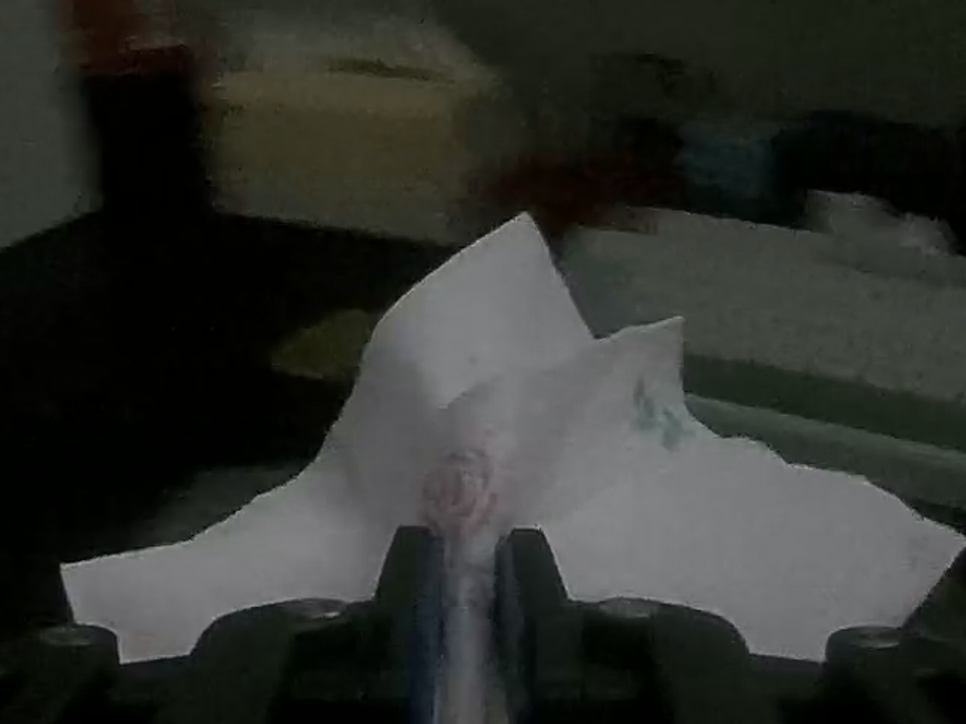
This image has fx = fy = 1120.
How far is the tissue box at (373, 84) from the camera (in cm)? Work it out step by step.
Physical span ≈ 12.0 cm
Edges: (350, 231), (386, 3)
Span in pixels = √((386 − 350)² + (231 − 3)²) = 231 px
Distance = focal length × physical span ÷ span in pixels = 1120 × 12.0 ÷ 231 = 58.2 cm
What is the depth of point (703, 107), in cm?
62.1
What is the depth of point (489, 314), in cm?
16.6
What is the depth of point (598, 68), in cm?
64.6
